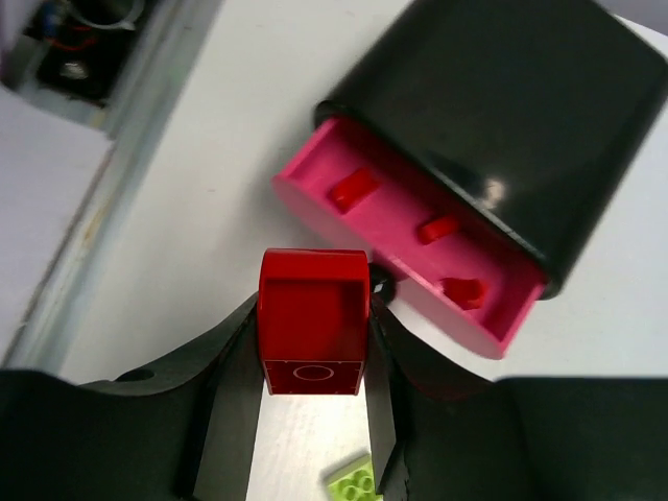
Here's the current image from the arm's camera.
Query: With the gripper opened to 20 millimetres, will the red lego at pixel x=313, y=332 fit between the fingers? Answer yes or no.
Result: no
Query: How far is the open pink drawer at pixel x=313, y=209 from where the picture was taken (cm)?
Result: around 24.7 centimetres
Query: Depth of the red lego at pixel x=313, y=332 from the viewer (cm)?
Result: around 11.8 centimetres
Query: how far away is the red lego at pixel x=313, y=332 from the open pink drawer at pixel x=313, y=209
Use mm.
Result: around 138 millimetres
